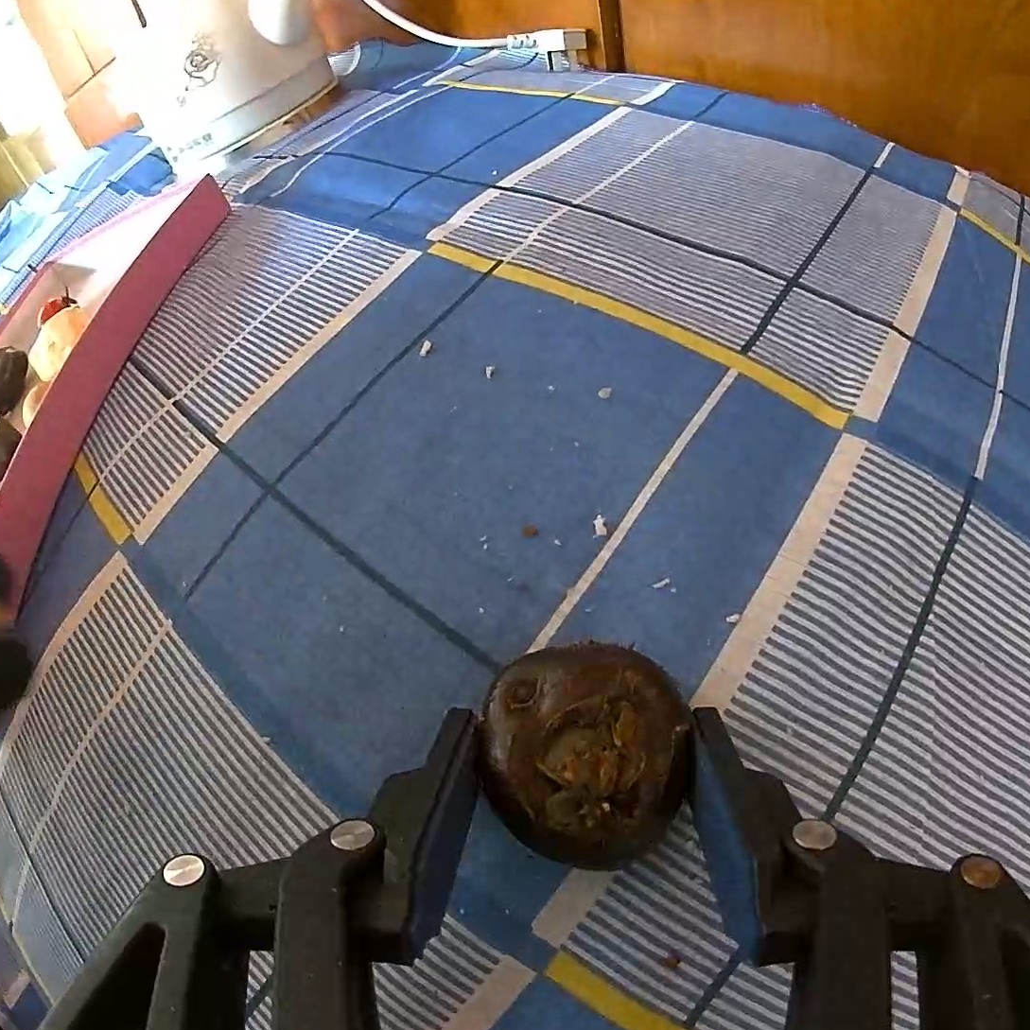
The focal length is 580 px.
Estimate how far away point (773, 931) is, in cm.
6.1
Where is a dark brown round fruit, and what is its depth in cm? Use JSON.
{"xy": [584, 729], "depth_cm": 10.1}
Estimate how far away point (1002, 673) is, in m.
0.115
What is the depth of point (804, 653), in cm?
12.3
